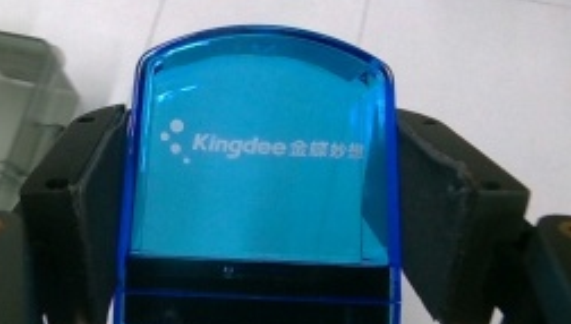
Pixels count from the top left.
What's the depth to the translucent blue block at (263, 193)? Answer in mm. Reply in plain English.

Depth: 85 millimetres.

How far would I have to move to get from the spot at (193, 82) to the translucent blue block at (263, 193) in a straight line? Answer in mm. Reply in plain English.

Around 23 millimetres, point to point.

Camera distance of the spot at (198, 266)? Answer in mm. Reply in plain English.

I'd say 81 millimetres.

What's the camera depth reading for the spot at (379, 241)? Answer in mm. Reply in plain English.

It's about 88 millimetres away.

